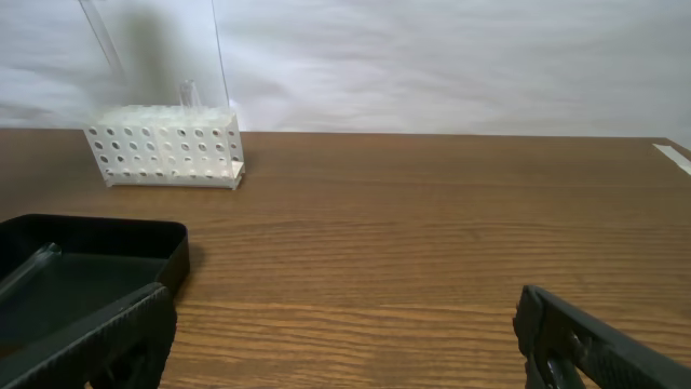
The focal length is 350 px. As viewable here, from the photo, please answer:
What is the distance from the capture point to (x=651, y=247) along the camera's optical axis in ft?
1.21

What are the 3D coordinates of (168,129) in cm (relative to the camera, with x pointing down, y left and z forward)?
(-8.5, 21.7, 43.1)

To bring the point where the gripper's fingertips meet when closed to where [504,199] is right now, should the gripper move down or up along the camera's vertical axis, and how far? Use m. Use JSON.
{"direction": "up", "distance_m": 0.028}

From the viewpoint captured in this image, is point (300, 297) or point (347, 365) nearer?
point (347, 365)

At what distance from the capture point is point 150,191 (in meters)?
0.46

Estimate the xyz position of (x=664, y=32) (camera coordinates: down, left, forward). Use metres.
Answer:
(-0.245, -0.472, 0.519)

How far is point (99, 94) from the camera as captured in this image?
1.941 feet

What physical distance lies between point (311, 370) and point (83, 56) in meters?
0.61

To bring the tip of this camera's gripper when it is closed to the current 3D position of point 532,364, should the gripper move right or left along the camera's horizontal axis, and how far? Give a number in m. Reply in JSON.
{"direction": "right", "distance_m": 0.046}

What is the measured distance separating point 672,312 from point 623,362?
33.8 centimetres

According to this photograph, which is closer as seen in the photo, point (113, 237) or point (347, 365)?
point (347, 365)

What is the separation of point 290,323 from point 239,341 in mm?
42

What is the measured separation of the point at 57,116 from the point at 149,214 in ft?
1.24

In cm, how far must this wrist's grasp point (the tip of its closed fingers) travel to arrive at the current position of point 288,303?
22.2

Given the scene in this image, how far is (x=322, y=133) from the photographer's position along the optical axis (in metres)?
0.62

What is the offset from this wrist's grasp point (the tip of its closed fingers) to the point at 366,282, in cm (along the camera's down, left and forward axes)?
(4.9, -1.9, 22.9)

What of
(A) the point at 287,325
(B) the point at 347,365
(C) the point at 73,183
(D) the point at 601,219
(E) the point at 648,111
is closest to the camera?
(B) the point at 347,365

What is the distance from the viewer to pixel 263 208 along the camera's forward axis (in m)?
0.43

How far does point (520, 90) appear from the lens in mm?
572

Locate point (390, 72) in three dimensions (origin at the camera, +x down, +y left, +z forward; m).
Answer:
(-0.202, -0.072, 0.568)

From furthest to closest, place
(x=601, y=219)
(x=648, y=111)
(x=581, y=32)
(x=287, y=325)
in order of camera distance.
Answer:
(x=648, y=111) → (x=581, y=32) → (x=601, y=219) → (x=287, y=325)

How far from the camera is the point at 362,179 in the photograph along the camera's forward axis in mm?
484

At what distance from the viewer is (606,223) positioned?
0.40 metres

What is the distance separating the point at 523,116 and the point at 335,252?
0.43 metres

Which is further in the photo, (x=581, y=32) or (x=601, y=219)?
(x=581, y=32)

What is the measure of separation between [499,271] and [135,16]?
2.003ft

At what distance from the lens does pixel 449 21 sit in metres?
0.52
